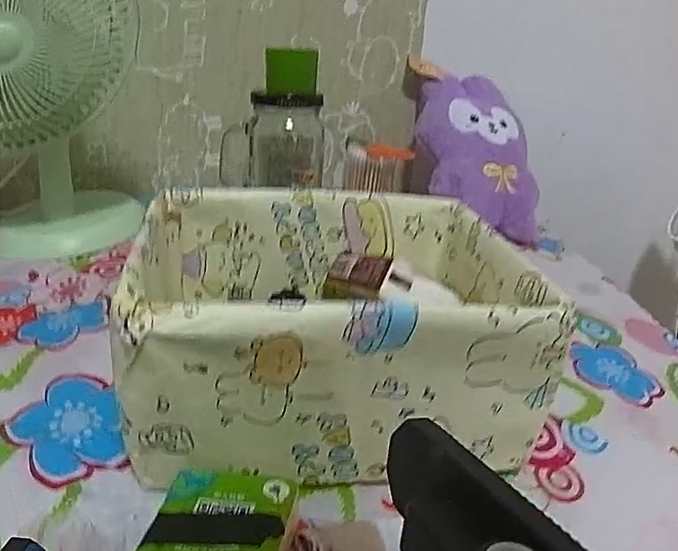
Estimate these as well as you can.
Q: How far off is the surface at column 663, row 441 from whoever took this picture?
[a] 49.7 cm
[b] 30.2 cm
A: [b] 30.2 cm
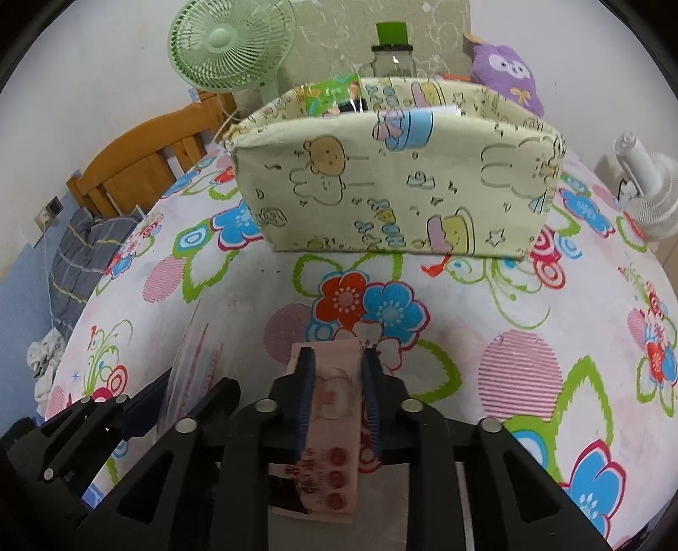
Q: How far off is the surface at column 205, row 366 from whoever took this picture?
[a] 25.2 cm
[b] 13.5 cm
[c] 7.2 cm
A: [b] 13.5 cm
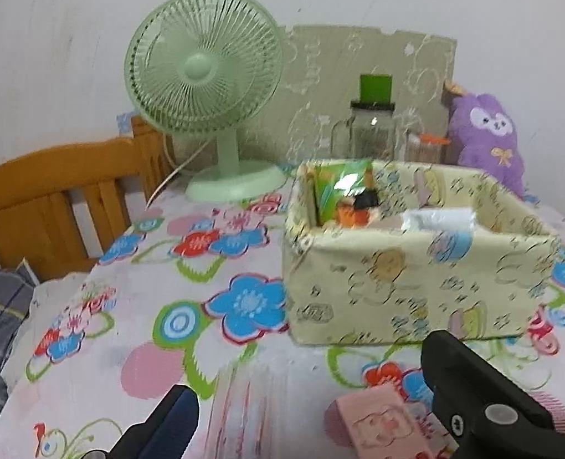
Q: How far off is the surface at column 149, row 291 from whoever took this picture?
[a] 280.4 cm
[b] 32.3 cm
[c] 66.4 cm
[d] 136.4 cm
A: [b] 32.3 cm
